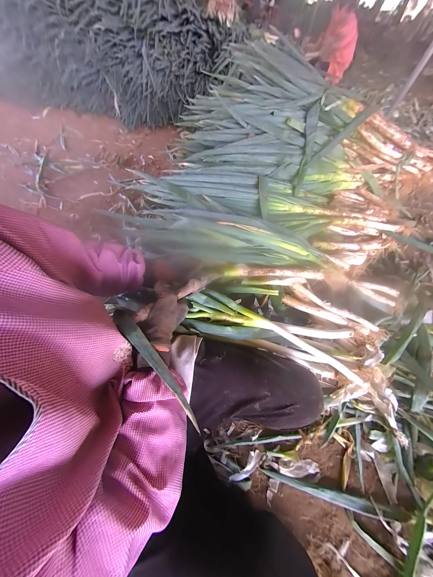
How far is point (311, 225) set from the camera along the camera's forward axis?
610mm

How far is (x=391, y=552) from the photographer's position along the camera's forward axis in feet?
1.792

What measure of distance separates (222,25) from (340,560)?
2.830 m

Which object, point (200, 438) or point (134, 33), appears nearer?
point (200, 438)

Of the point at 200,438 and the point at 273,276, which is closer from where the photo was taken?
the point at 200,438

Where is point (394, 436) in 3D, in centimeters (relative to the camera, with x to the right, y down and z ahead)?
(60.7, 50.3, 62.2)

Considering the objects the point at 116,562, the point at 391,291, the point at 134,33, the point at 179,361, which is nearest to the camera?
the point at 116,562

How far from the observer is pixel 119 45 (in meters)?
1.464

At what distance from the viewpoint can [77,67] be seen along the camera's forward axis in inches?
64.24

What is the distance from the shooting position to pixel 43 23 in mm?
1498

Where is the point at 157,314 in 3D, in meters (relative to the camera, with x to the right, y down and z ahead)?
(-0.104, 0.046, 0.324)

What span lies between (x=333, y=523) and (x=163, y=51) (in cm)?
286.4

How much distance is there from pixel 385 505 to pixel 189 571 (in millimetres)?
744

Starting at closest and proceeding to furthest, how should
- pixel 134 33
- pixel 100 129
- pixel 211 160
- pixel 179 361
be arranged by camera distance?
pixel 179 361, pixel 211 160, pixel 134 33, pixel 100 129

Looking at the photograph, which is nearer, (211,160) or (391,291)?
(391,291)

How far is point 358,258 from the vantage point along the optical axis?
64.1 cm

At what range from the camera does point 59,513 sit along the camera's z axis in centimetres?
16.1

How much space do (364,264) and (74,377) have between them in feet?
2.771

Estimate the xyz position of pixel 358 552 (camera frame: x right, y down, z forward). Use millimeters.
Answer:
(430, 798, 553)

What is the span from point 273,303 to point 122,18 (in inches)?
92.23

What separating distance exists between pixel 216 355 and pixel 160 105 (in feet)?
7.556

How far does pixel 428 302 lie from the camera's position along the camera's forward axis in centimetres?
75.1

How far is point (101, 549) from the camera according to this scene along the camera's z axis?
179mm
